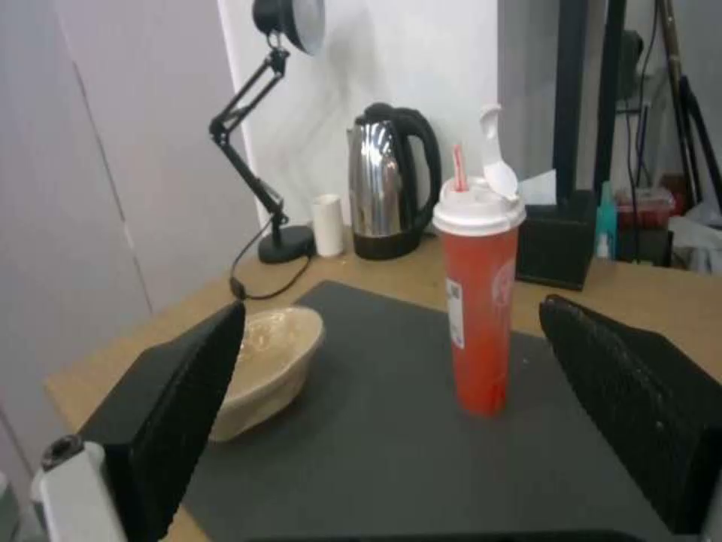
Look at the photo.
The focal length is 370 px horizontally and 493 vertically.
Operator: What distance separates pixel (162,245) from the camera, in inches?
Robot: Maybe 45.4in.
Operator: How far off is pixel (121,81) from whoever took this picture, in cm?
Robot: Close to 101.9cm.
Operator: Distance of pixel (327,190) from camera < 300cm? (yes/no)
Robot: yes
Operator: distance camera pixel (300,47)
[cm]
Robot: Maybe 69.5cm.
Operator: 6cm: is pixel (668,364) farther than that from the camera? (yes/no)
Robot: yes
